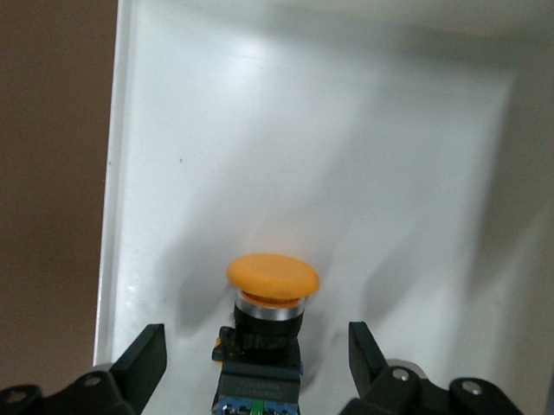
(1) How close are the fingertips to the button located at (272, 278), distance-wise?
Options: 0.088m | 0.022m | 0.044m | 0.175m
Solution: 0.044m
